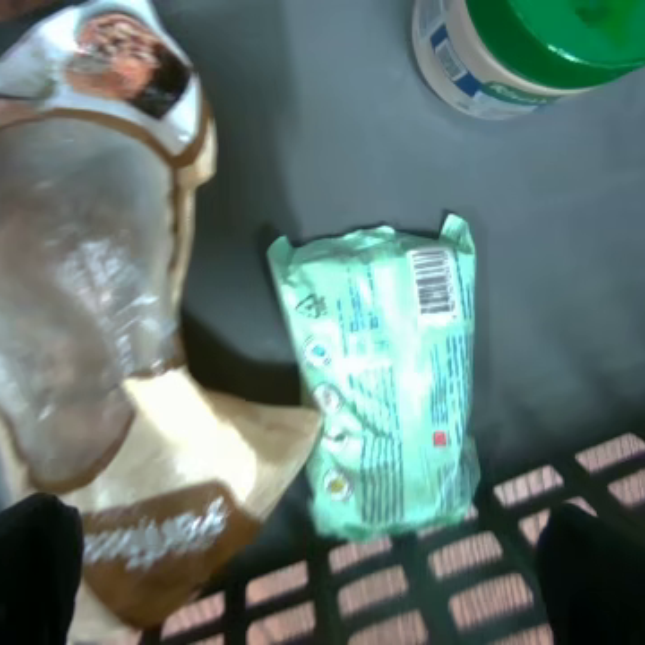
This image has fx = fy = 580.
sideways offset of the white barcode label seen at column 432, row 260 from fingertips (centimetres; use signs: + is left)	-4.8
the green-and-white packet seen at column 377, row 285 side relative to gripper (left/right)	right
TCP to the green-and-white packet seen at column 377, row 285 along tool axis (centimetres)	12.8
